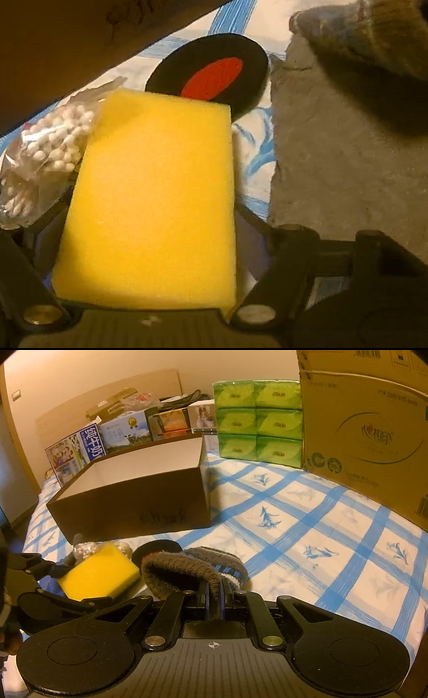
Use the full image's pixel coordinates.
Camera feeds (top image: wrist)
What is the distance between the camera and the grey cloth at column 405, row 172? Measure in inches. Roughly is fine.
From where the picture was taken, the grey cloth at column 405, row 172 is about 7 in away.
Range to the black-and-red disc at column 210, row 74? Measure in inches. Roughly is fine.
The black-and-red disc at column 210, row 74 is at a depth of 9 in.
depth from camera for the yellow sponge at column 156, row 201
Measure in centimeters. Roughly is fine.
The yellow sponge at column 156, row 201 has a depth from the camera of 14 cm.
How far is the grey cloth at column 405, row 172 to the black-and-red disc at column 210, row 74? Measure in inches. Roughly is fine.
Taking depth into account, the grey cloth at column 405, row 172 and the black-and-red disc at column 210, row 74 are 5 in apart.
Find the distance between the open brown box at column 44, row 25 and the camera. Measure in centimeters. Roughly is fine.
The estimated depth of the open brown box at column 44, row 25 from the camera is 20 cm.
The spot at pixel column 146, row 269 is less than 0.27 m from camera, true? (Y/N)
Y
